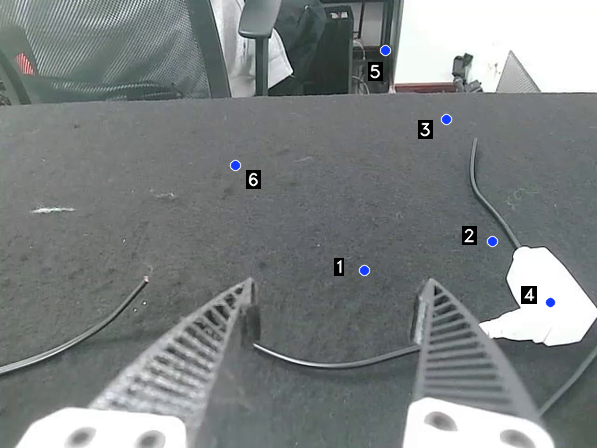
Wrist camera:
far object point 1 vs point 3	point 3
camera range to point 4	8.8 inches
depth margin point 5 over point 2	62.9 inches
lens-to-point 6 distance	13.6 inches
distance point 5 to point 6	68.3 inches
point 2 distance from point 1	3.3 inches
